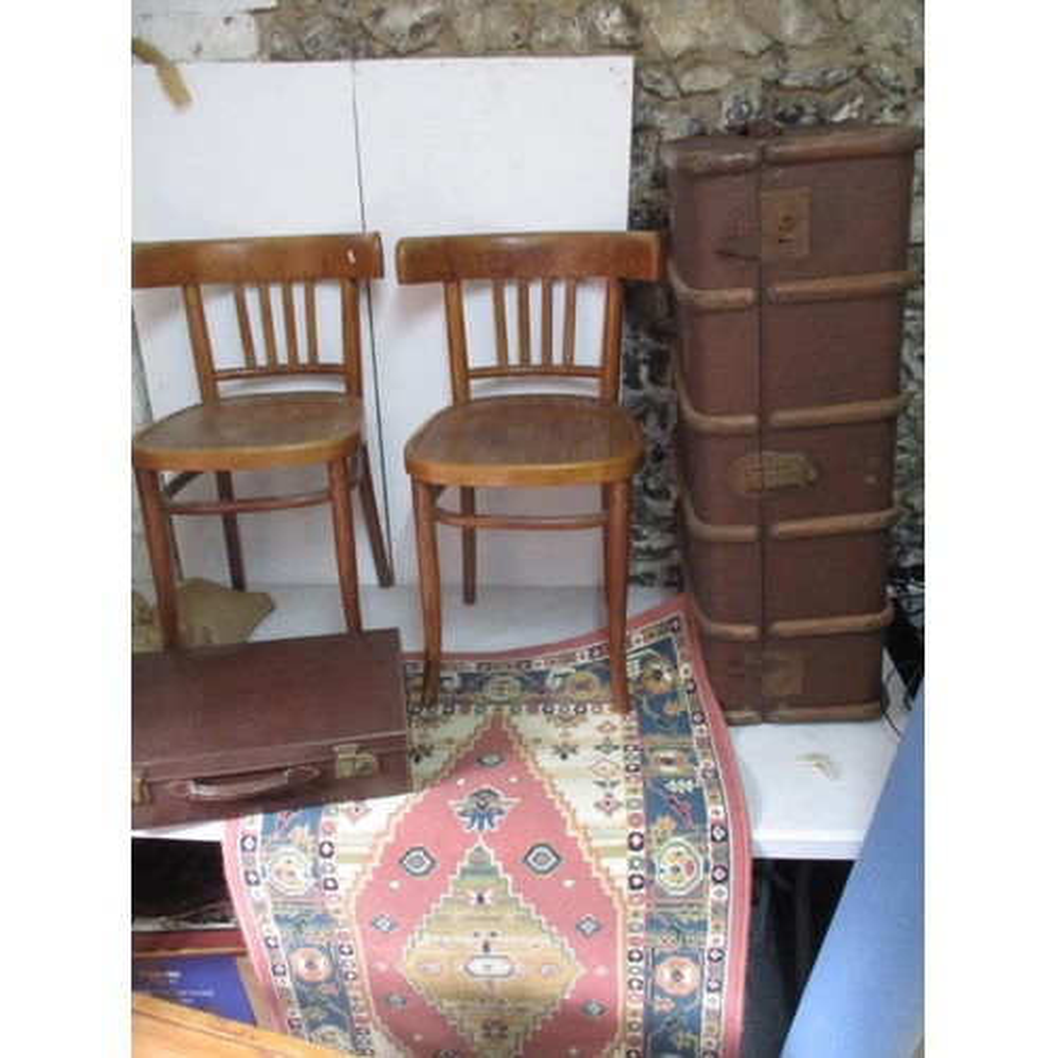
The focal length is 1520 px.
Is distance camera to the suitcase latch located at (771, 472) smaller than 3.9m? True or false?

true

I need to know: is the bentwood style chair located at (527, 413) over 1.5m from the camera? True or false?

true

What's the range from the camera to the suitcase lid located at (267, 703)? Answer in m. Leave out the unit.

2.26

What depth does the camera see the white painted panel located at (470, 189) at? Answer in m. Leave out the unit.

2.65

